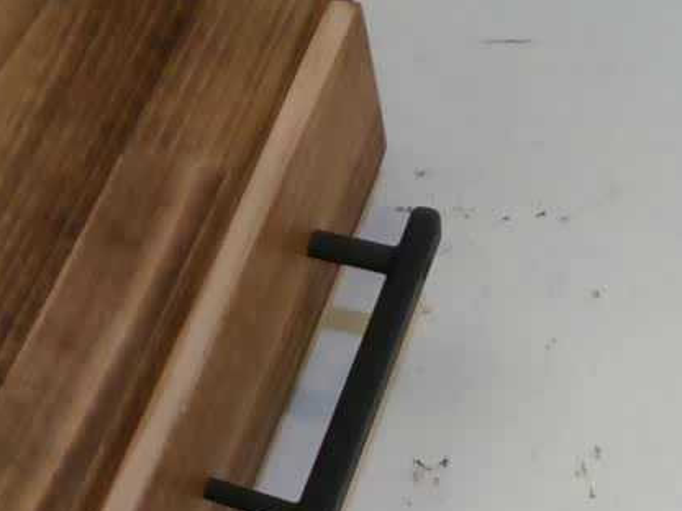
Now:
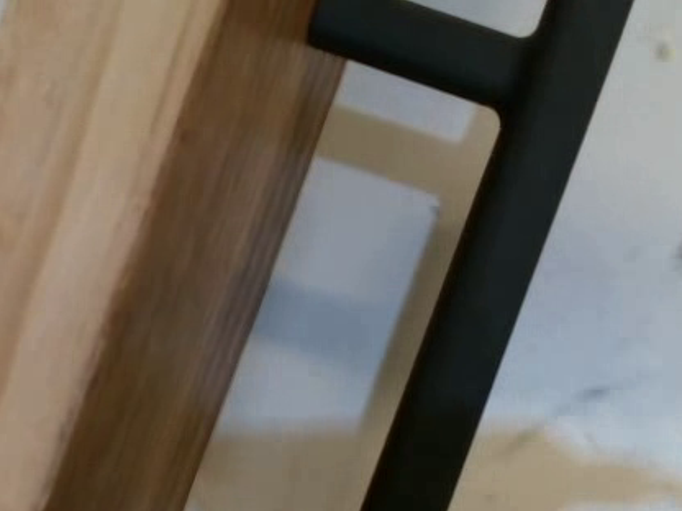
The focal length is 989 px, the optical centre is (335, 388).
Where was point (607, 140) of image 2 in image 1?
out of view
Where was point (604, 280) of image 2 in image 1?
out of view
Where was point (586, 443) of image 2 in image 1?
out of view
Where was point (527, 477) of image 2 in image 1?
out of view
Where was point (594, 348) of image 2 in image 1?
out of view
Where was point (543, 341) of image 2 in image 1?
out of view
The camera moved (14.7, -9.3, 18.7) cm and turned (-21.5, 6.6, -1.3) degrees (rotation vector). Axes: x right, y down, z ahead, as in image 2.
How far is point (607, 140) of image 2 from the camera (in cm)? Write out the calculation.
Same point in image 1: out of view, so can't triangulate
Depth ≈ 24.9 cm
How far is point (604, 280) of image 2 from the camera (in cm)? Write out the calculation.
Same point in image 1: out of view, so can't triangulate
Depth ≈ 24.6 cm
